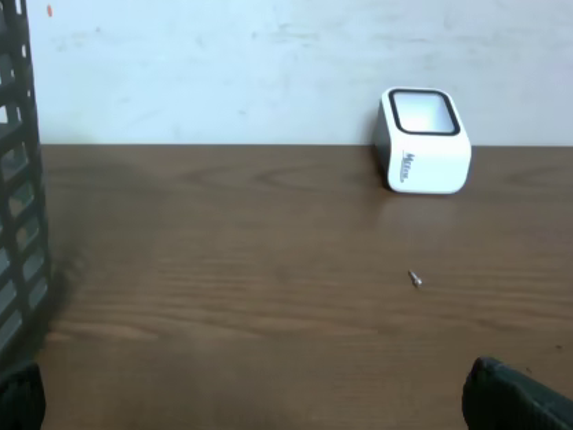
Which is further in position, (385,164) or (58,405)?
(385,164)

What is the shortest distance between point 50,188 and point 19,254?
0.258 meters

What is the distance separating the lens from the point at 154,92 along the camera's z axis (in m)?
0.561

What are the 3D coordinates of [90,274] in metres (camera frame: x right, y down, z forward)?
(-0.163, 0.049, 0.357)

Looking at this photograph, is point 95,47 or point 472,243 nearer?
point 472,243

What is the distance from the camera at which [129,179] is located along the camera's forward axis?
498 millimetres

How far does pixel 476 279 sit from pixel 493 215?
0.414 ft

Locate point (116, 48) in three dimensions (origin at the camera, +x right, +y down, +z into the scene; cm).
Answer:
(-20.7, -20.2, 52.8)

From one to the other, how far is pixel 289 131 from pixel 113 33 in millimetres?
250

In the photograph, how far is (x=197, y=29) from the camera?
0.529 metres

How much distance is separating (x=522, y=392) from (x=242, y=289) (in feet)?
0.960

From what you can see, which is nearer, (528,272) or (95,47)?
(528,272)

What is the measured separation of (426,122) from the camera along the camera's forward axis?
1.693 feet

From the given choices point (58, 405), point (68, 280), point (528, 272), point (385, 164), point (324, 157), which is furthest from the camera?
point (324, 157)

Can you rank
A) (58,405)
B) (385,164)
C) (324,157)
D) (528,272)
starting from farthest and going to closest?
(324,157) → (385,164) → (528,272) → (58,405)

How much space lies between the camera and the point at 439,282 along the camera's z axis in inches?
15.26

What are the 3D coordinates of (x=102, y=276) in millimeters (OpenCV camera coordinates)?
(-152, 51, 355)

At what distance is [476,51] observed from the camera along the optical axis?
58.6cm

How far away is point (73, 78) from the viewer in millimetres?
540

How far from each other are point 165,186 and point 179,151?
92 mm

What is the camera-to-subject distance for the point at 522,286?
39.4 centimetres

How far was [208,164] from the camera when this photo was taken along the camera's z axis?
54.7 centimetres

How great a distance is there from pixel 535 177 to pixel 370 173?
0.207 m
